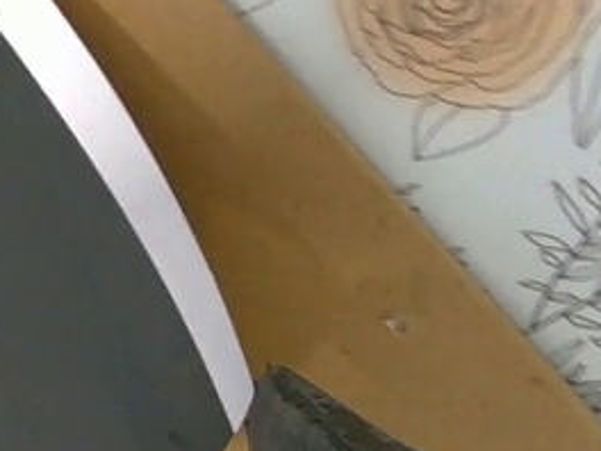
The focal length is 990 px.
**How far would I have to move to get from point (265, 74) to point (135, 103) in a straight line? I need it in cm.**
Roughly 2.8 centimeters in a straight line.

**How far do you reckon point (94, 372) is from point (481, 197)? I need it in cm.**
Best guess: 8.4 centimeters.

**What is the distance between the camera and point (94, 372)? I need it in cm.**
The camera is 20.0 centimeters from point (94, 372).

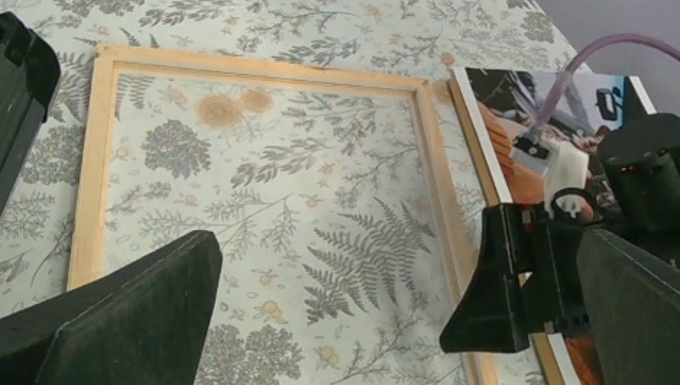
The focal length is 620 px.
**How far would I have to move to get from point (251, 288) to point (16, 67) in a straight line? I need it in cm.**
Roughly 24.6 centimeters in a straight line.

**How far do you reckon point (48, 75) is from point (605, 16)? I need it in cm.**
Best guess: 73.3 centimeters.

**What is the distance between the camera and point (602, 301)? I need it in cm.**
The camera is 12.8 centimeters from point (602, 301).

